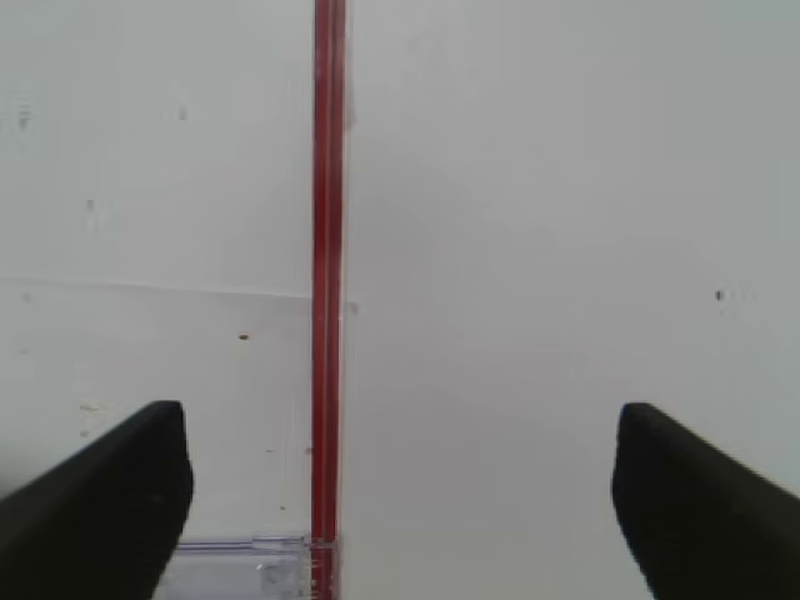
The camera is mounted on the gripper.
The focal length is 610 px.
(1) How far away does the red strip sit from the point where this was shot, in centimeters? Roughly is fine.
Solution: 23 cm from the camera.
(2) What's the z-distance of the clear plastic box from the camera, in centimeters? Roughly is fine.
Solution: The clear plastic box sits about 26 cm away.
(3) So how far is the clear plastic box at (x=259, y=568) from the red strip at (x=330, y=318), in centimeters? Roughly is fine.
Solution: approx 12 cm
